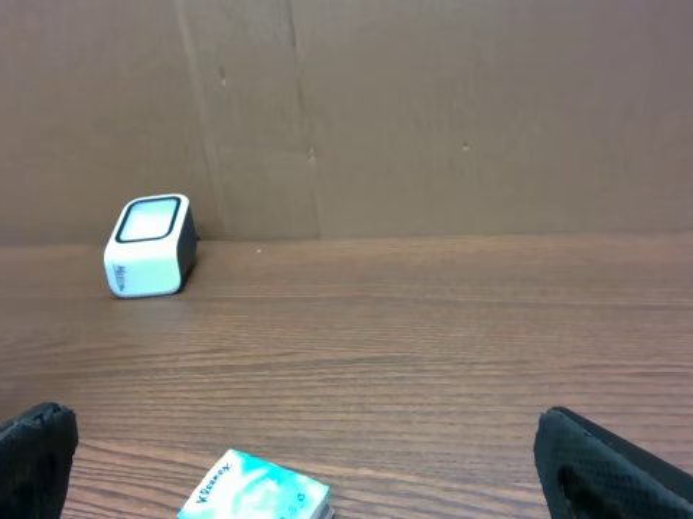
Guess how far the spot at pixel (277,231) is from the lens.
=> 26.3 in.
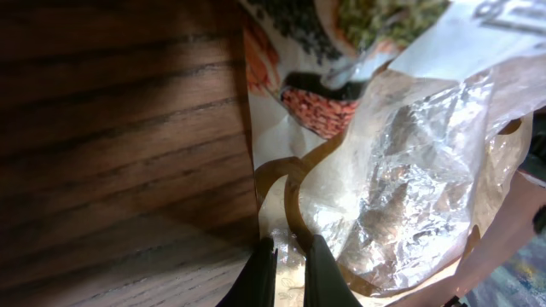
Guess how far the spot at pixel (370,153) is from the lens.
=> 3.3 in.
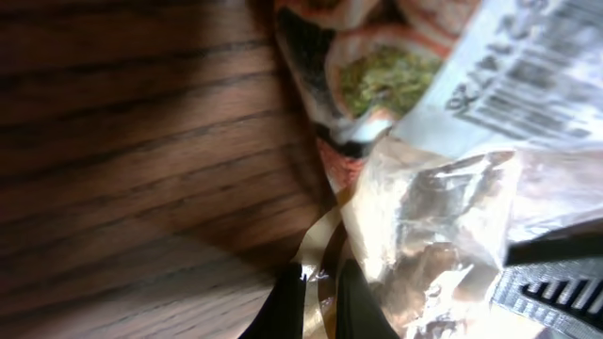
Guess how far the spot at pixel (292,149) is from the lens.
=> 2.7 in.
